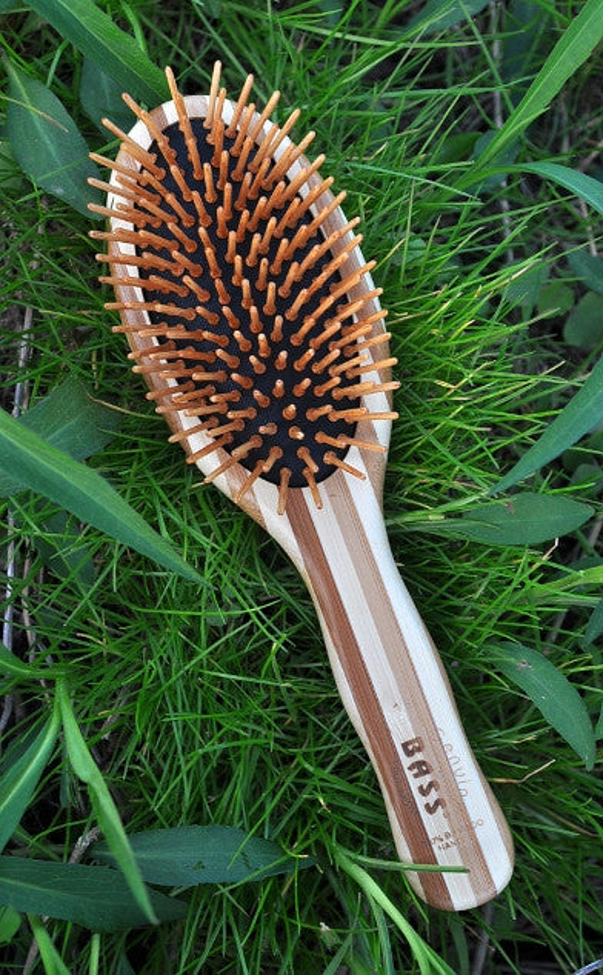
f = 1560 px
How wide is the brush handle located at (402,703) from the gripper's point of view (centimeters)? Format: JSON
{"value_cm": 2.9}
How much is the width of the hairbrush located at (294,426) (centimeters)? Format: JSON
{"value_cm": 5.8}
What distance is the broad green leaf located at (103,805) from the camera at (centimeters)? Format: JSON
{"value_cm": 37.0}
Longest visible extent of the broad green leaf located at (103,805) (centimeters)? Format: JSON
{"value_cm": 6.1}
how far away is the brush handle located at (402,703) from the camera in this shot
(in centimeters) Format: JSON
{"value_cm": 43.9}
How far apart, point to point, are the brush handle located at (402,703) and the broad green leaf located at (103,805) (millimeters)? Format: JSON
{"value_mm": 103}
